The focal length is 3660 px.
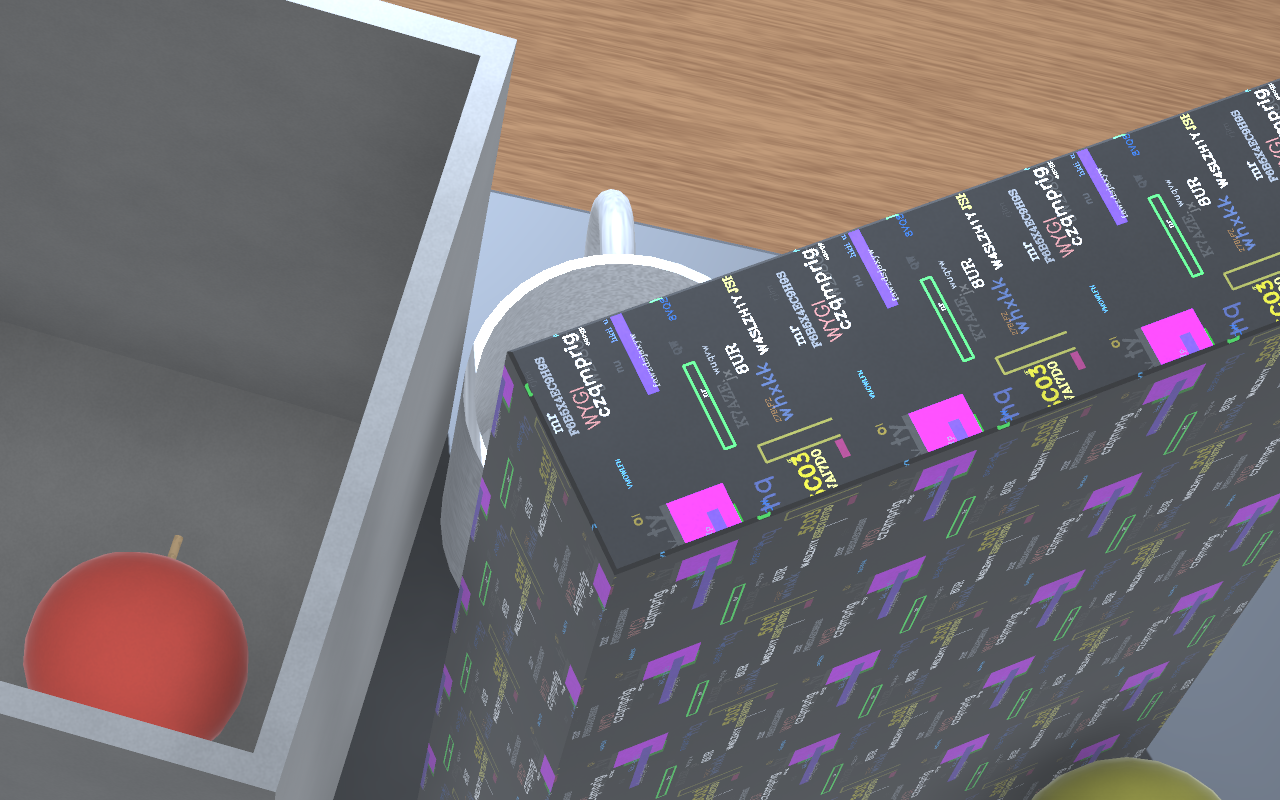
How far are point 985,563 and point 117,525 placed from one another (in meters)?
0.322

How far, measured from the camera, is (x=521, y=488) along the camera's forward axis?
0.763m

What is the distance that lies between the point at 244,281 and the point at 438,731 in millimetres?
159

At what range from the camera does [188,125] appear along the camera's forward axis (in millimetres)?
944

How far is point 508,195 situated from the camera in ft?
3.663

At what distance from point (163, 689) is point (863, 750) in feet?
0.627

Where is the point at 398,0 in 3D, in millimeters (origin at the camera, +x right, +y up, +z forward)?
(-132, 219, 2010)

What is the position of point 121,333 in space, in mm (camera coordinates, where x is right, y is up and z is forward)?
(-150, 19, 1060)

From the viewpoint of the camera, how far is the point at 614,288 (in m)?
1.028

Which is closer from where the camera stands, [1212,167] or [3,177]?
[1212,167]

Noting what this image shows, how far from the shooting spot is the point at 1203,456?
2.692ft

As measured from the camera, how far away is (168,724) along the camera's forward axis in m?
0.977

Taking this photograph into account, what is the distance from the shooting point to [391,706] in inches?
40.92

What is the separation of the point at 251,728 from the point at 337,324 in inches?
4.57

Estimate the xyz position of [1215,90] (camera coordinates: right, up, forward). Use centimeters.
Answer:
(32.2, 17.3, 204.9)

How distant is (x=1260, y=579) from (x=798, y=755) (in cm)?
13.4

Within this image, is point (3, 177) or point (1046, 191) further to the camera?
point (3, 177)

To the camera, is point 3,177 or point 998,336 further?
point 3,177

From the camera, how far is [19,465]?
1.053 meters

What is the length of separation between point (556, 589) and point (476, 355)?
0.788ft

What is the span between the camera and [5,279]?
104.8 cm
